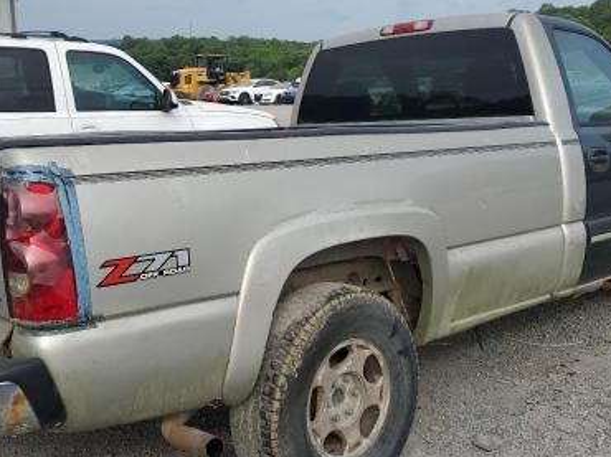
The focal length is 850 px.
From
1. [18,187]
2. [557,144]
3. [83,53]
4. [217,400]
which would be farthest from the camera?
[83,53]

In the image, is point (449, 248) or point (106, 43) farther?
point (106, 43)

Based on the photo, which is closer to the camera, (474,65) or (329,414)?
(329,414)

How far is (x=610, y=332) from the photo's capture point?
5214mm

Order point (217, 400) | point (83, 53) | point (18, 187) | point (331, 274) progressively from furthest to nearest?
point (83, 53), point (331, 274), point (217, 400), point (18, 187)

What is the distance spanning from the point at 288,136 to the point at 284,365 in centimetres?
79

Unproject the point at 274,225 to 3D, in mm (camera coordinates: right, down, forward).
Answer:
(-102, -11, 2828)

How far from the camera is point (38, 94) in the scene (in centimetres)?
701

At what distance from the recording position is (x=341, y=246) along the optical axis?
10.5 feet

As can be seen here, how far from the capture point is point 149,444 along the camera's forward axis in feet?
12.3

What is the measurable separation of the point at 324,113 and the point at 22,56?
3.14 metres

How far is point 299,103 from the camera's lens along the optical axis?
5348 millimetres

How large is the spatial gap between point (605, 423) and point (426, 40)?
7.18ft

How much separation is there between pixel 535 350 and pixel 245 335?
265 centimetres

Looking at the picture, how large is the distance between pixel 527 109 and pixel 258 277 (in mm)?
2125

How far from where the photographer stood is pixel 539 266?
4.01m

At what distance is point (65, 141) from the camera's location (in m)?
2.38

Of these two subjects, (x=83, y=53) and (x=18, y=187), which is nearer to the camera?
(x=18, y=187)

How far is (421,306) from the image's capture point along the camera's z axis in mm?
3583

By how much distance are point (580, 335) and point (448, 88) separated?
176 centimetres

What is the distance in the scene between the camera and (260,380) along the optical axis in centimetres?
289

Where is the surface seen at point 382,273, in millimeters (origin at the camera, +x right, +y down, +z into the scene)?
(325, 189, 3599)

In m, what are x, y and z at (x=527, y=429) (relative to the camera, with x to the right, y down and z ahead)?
(1.00, 0.91, 3.83)
